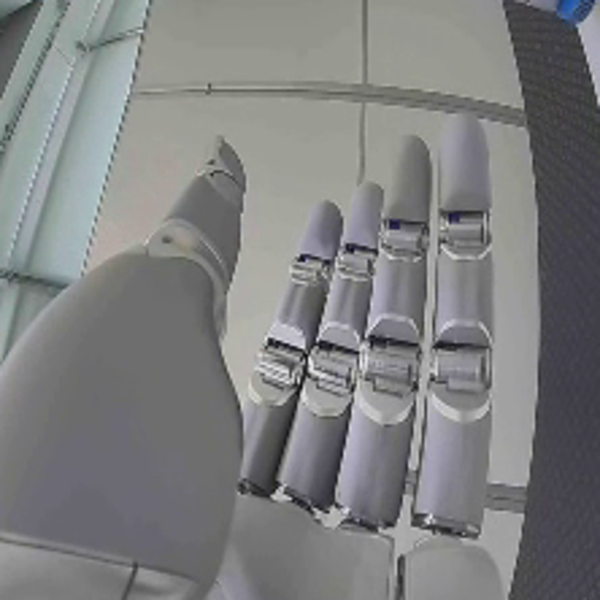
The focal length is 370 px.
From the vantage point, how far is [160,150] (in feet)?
3.648

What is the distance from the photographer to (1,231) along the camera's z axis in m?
1.420

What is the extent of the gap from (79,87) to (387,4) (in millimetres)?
1594

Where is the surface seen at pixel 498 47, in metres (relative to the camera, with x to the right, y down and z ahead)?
(0.669, -0.615, 1.010)

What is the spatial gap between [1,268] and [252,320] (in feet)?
4.809

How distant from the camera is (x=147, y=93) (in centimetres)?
115.0

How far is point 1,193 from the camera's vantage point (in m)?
1.386

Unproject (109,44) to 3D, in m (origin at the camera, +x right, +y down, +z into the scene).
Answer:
(-0.990, -1.145, 1.632)

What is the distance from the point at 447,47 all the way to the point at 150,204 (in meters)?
1.033

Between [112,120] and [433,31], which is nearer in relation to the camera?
[433,31]

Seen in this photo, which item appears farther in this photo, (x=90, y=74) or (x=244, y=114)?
(x=90, y=74)

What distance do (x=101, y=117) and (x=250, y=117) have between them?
976 mm

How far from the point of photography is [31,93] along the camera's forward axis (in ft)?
4.721

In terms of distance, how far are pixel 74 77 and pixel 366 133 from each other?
5.493 feet

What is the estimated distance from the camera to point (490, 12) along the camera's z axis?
3.376 ft

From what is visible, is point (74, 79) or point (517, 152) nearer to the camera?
point (517, 152)

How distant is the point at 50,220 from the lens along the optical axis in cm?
151.2

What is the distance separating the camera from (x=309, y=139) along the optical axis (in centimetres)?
104.6

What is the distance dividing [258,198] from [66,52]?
1577 millimetres

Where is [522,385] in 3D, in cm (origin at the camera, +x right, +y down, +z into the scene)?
(60.5, 17.9, 91.1)

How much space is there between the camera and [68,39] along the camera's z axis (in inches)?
62.92
